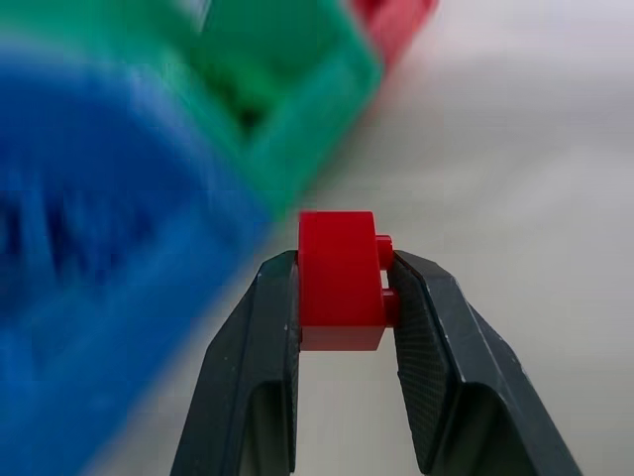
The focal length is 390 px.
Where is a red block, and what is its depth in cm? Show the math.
Position in the image: (338, 279)
Edge pixels: (348, 211), (348, 350)
Span in pixels = 350 − 211 = 139 px
Physical span ≈ 3.4 cm
Depth = focal length × physical span ÷ span in pixels = 390 × 3.4 ÷ 139 = 9.5 cm
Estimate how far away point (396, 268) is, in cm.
8.9
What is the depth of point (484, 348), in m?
0.06
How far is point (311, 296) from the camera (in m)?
0.09
